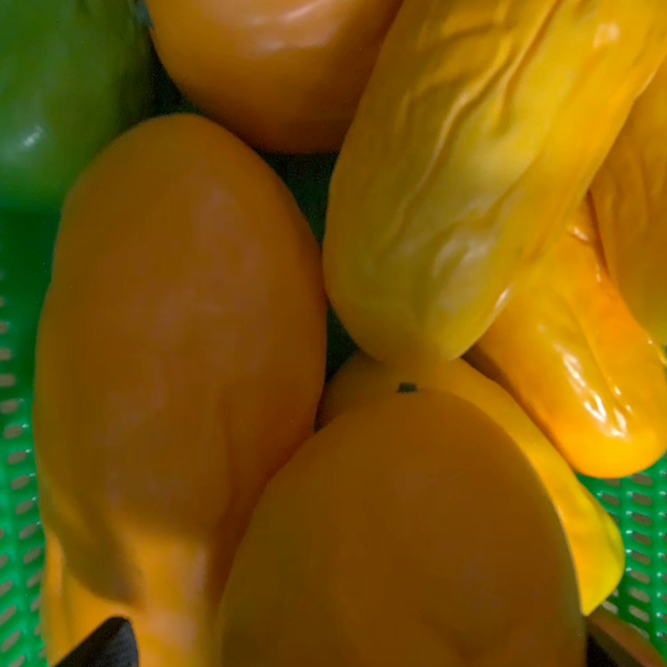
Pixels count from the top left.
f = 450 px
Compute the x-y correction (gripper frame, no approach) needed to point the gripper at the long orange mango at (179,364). Left by 0.033 meters, up by 0.048 meters.
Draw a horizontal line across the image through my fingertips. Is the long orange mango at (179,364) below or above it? Above.
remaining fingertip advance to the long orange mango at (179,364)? 0.024 meters.
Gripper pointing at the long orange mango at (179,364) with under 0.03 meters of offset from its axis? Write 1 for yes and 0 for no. 0
